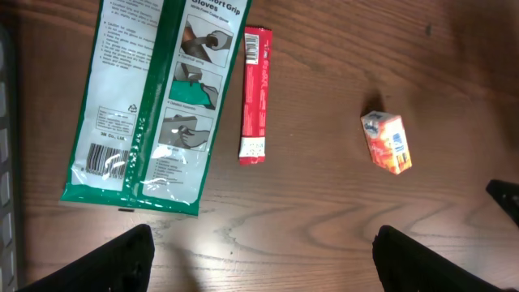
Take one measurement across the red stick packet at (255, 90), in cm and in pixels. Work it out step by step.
Actual size ≈ 15.5 cm
Opposite edges: (253, 163), (258, 27)
Apparent size = √((258 − 253)² + (163 − 27)²) = 136 px
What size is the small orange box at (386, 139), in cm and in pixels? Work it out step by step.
Actual size ≈ 8.3 cm
Opposite edges: (379, 112), (396, 173)
Apparent size = √((396 − 379)² + (173 − 112)²) = 63 px
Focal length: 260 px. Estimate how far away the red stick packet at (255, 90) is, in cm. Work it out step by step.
Distance from the camera = focal length × actual size / apparent size = 260 × 15.5 / 136 = 29.6 cm
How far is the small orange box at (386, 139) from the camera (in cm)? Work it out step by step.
Distance from the camera = focal length × actual size / apparent size = 260 × 8.3 / 63 = 34.3 cm
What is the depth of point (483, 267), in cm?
52.1
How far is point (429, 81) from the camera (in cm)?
38.6
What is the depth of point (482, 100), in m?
0.43
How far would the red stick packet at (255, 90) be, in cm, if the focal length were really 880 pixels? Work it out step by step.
Distance from the camera = focal length × actual size / apparent size = 880 × 15.5 / 136 = 100.3 cm
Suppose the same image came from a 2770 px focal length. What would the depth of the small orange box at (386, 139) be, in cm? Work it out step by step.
Distance from the camera = focal length × actual size / apparent size = 2770 × 8.3 / 63 = 364.9 cm
